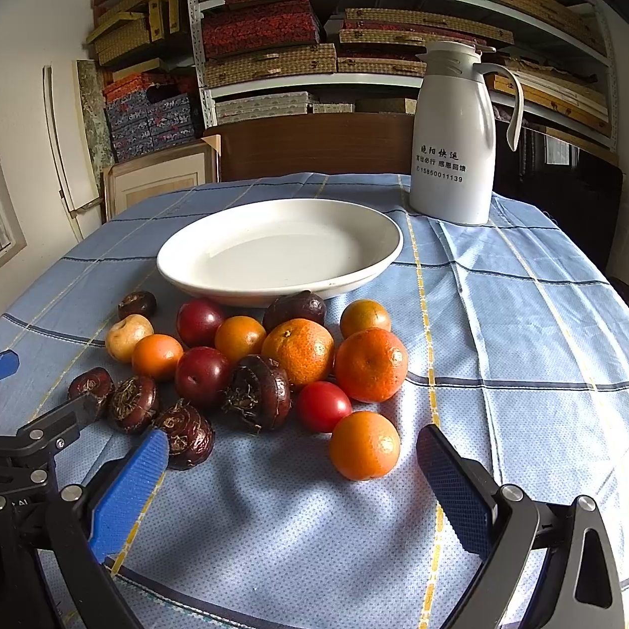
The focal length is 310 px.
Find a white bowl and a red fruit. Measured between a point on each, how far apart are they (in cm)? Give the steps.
White bowl: pixel (253, 254), depth ≈ 34.6 cm
Red fruit: pixel (322, 403), depth ≈ 16.6 cm
Offset in the image plane ≈ 14.8 cm
Depth offset = 34.6 - 16.6 = 18.0 cm
Total distance = sqrt(offset in the image plane^2 + depth offset^2) = sqrt(14.8^2 + 18.0^2) = 23.3 cm
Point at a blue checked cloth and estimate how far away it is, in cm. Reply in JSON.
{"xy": [256, 548], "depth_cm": 12.6}
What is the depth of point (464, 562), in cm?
10.5
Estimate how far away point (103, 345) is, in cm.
26.0
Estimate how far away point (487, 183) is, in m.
0.355
